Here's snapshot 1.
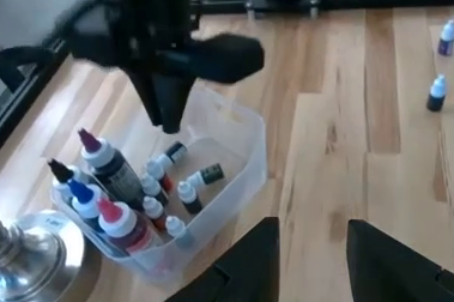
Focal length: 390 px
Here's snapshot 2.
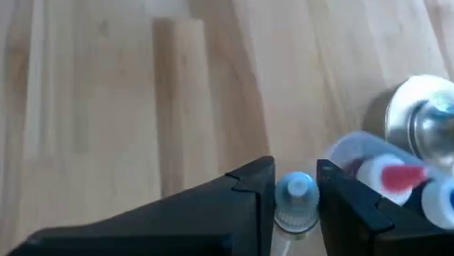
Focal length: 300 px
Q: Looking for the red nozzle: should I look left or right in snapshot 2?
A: Right.
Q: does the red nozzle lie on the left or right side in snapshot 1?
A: Left.
